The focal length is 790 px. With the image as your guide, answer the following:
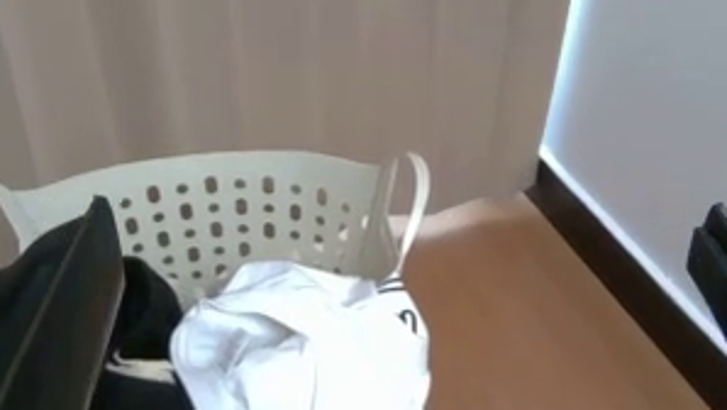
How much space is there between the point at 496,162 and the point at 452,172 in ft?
0.272

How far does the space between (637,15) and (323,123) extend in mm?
454

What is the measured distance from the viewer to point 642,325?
3.867 feet

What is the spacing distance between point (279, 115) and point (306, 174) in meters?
0.196

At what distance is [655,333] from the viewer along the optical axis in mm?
1156

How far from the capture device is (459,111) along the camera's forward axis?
125.6 centimetres

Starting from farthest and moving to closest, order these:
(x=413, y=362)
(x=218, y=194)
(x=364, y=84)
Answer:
(x=364, y=84)
(x=218, y=194)
(x=413, y=362)

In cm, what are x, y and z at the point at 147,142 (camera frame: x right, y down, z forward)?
(-29.1, -8.3, 108.6)

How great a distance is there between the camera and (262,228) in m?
1.004

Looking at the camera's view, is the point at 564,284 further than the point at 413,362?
Yes

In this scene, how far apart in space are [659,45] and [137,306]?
765mm

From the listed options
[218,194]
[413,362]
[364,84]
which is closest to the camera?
[413,362]

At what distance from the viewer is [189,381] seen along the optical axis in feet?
2.110

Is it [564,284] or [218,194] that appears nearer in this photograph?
[218,194]

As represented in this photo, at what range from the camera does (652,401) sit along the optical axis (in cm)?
107.1

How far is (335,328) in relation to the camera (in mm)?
672

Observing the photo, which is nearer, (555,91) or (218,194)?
(218,194)

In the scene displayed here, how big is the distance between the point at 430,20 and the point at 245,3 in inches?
10.65

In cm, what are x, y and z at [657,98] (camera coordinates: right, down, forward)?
(39.7, -14.1, 109.1)

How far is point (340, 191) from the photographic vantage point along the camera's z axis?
94.5 centimetres

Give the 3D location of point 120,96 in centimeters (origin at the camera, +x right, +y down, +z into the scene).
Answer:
(-31.3, -13.9, 104.3)

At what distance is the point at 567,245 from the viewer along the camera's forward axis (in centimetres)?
134.0

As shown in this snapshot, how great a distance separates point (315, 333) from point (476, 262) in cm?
66.9
